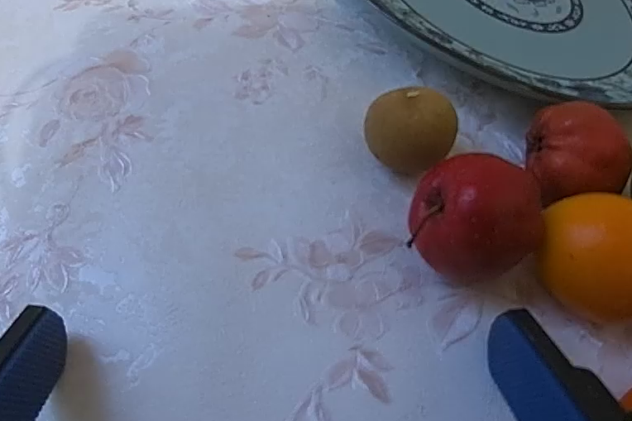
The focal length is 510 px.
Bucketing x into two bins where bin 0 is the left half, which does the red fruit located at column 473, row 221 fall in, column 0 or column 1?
Column 1.

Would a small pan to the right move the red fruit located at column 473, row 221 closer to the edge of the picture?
No.

